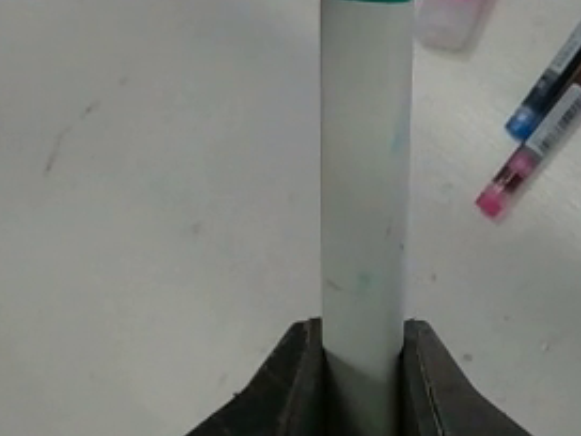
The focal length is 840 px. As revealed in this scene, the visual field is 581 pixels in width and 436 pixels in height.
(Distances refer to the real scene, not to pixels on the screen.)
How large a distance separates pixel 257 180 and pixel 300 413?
0.881 feet

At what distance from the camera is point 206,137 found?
385mm

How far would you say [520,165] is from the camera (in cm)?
30.6

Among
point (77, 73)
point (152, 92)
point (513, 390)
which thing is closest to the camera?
point (513, 390)

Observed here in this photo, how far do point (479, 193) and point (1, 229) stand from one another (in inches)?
9.49

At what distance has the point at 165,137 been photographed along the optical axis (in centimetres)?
39.5

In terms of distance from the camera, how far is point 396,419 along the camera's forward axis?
0.421ft

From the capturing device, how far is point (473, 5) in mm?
334

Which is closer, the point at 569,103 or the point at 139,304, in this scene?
the point at 569,103

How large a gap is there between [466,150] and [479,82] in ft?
0.095

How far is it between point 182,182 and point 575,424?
198 millimetres

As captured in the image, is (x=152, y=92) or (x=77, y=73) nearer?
(x=152, y=92)

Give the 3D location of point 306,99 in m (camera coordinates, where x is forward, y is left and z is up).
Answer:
(0.366, -0.007, 0.052)

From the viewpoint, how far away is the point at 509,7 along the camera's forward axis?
333mm

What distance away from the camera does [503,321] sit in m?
0.301

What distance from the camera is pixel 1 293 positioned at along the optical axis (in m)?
0.416

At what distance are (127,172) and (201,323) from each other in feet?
0.284

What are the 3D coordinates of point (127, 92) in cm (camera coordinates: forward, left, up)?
(41.4, 7.8, 6.0)

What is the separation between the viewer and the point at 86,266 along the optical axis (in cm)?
39.6

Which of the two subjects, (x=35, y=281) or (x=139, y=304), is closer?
(x=139, y=304)

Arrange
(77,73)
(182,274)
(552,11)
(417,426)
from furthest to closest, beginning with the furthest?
(77,73) > (182,274) > (552,11) > (417,426)

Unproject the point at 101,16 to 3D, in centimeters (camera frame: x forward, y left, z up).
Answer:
(43.7, 9.6, 10.3)
